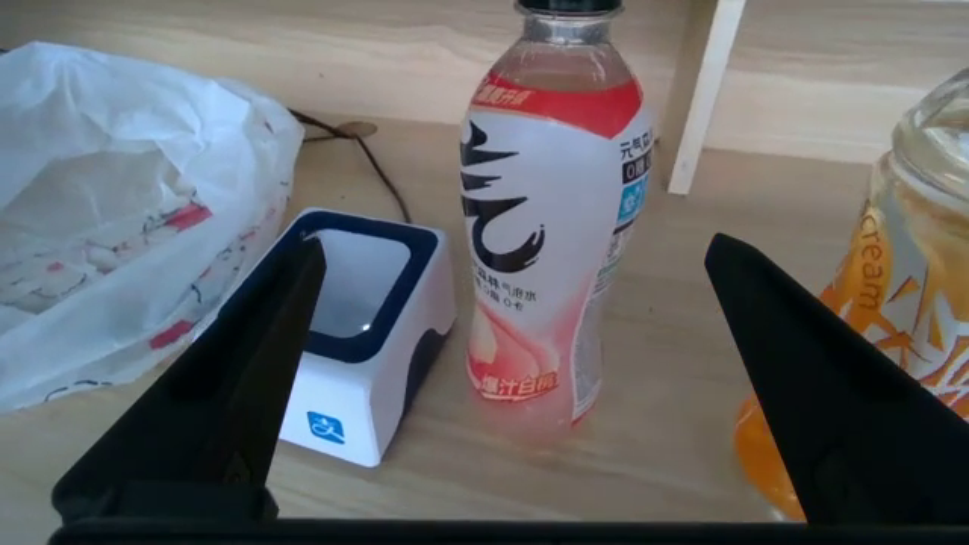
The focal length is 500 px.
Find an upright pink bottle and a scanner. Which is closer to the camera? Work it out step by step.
Upright pink bottle: pixel (547, 317), depth ≈ 18.7 cm
Scanner: pixel (356, 327), depth ≈ 23.4 cm
Compare the depths: 18.7 < 23.4
Closer to the camera: upright pink bottle
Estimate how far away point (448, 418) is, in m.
0.263
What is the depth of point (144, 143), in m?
0.440
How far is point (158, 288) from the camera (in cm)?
29.5
